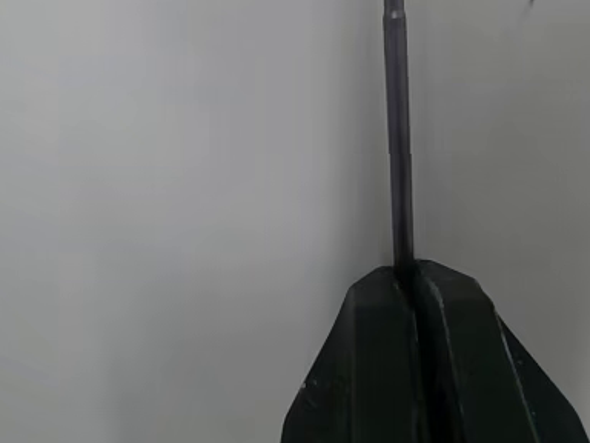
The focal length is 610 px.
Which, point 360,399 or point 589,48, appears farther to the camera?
point 589,48

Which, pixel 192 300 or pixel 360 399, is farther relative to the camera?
pixel 192 300

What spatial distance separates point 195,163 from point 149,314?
2.6cm

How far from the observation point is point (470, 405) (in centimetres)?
6.1

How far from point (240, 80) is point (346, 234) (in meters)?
0.028

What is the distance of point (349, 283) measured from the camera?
0.097m

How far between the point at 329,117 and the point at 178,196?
0.025 m

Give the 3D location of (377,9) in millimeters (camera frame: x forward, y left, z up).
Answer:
(83, -11, 29)

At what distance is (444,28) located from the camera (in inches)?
3.30

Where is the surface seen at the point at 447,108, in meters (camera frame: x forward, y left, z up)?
(0.087, -0.022, 0.016)

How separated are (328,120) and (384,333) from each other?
0.034 meters

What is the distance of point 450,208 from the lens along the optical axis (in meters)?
0.092

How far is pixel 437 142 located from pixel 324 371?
3.9 cm

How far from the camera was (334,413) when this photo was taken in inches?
2.54

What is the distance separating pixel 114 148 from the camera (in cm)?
9.0

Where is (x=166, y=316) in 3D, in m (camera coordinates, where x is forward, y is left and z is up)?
(0.099, 0.020, -0.015)

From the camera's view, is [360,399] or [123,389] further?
[123,389]

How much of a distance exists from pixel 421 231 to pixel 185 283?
0.125ft

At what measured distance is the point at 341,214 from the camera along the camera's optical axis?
3.67 inches

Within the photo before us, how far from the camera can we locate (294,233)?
0.094 meters

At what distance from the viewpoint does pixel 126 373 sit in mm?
102
